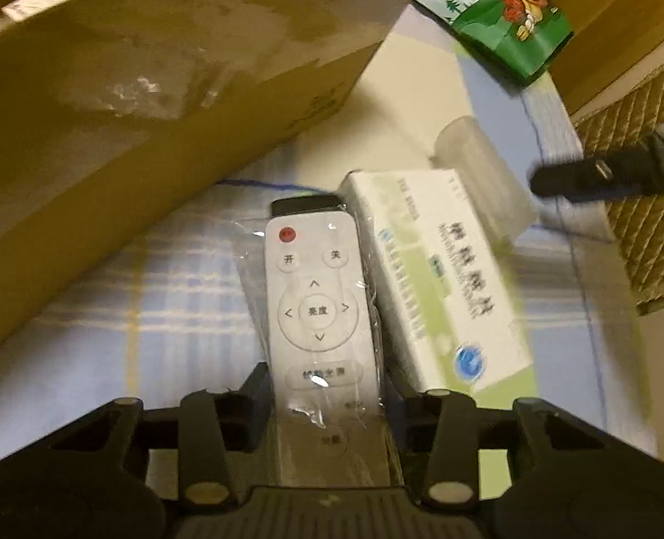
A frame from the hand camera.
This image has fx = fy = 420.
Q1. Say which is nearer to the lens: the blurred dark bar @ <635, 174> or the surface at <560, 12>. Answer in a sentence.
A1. Between the blurred dark bar @ <635, 174> and the surface at <560, 12>, the one closer to the camera is the blurred dark bar @ <635, 174>.

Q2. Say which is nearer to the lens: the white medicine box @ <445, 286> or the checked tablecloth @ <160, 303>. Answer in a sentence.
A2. Between the white medicine box @ <445, 286> and the checked tablecloth @ <160, 303>, the one closer to the camera is the checked tablecloth.

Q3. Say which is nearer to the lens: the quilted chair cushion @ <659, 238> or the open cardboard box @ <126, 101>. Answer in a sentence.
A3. Between the quilted chair cushion @ <659, 238> and the open cardboard box @ <126, 101>, the one closer to the camera is the open cardboard box.

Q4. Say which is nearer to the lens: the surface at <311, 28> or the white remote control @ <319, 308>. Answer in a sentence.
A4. Between the surface at <311, 28> and the white remote control @ <319, 308>, the one closer to the camera is the surface at <311, 28>.

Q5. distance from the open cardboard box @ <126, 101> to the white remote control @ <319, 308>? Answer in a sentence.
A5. From the open cardboard box @ <126, 101> to the white remote control @ <319, 308> it is 101 millimetres.

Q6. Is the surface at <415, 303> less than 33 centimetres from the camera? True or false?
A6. True

